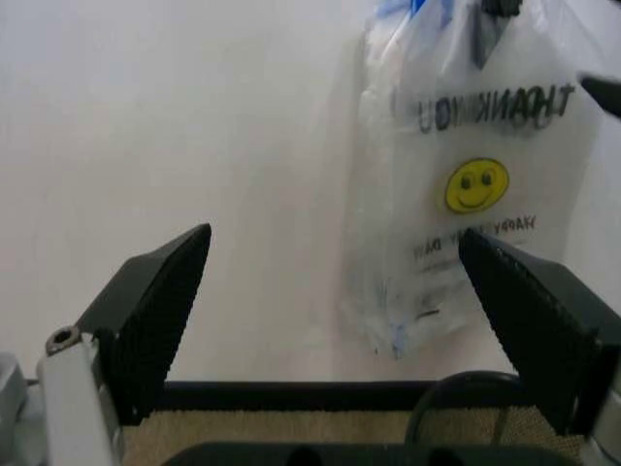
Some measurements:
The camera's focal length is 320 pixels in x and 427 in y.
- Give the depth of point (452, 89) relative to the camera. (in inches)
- 15.8 inches
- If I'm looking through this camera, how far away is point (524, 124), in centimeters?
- 44.3 centimeters
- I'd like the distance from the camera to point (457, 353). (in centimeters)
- 59.9 centimeters
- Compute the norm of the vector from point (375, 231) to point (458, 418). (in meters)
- 0.396 meters
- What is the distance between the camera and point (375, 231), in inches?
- 16.6 inches
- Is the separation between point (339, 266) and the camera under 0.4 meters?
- no
